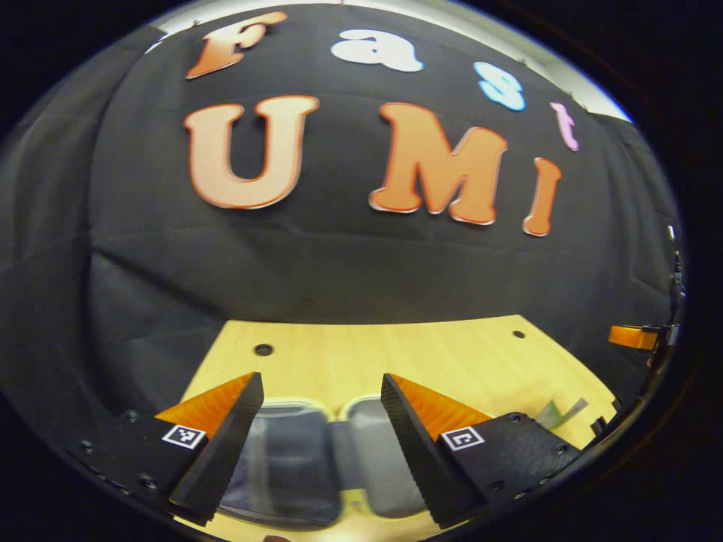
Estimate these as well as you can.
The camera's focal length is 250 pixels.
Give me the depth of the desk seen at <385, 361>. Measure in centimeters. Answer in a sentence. In camera coordinates, the desk seen at <385, 361> has a depth of 56.6cm.
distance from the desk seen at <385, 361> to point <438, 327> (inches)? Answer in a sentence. The distance separating the desk seen at <385, 361> and point <438, 327> is roughly 10.5in.
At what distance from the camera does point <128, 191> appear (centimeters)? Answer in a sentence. Point <128, 191> lies at roughly 39.0cm from the camera.
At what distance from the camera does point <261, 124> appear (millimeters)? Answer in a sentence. In this image, the depth of point <261, 124> is roughly 409mm.
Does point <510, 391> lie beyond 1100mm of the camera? No.
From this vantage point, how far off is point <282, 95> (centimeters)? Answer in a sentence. From where the picture was taken, point <282, 95> is about 37.9cm away.
